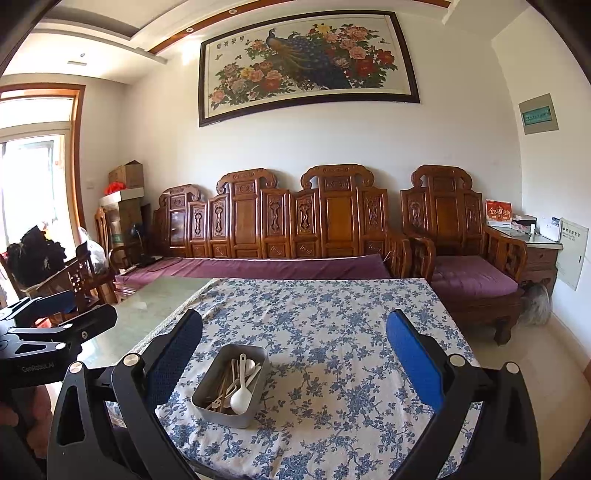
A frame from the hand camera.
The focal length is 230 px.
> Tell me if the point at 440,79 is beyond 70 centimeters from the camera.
Yes
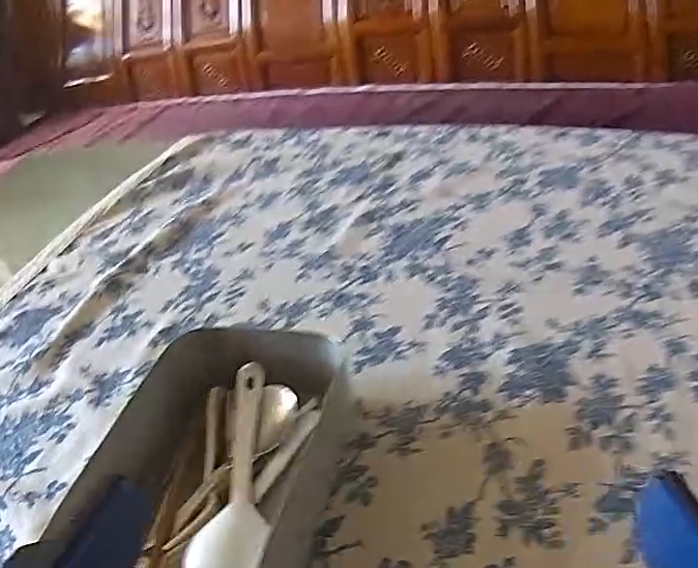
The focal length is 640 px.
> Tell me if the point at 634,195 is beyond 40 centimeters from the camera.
Yes
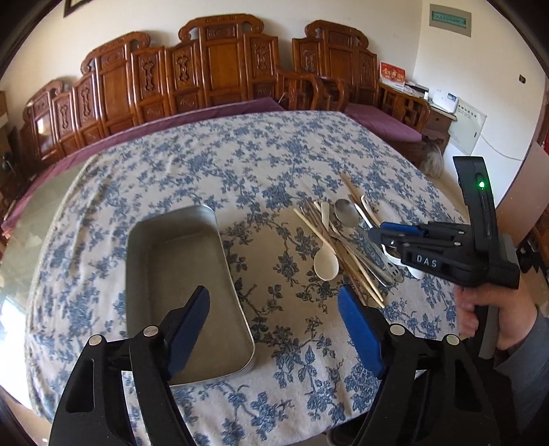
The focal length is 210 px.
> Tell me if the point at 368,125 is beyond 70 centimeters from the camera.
Yes
